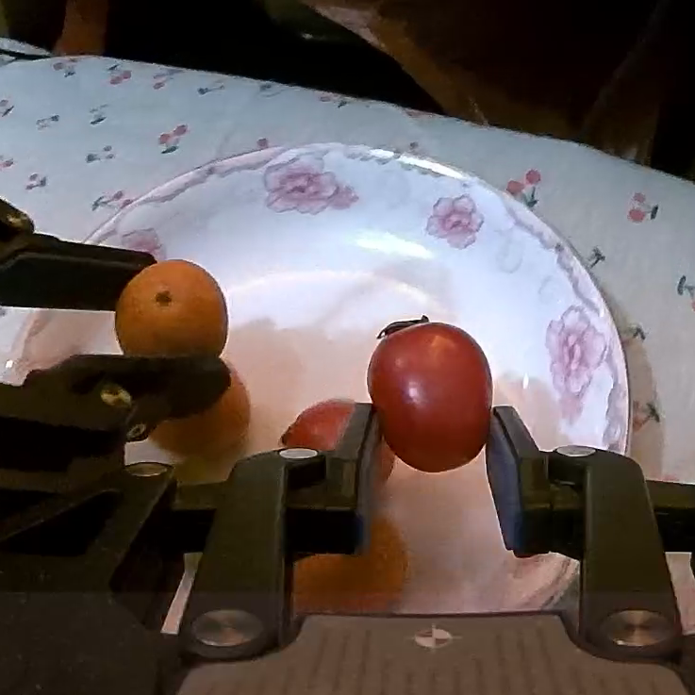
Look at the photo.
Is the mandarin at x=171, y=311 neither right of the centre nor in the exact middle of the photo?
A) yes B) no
A) yes
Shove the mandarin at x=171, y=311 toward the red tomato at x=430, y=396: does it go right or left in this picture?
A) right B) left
A) right
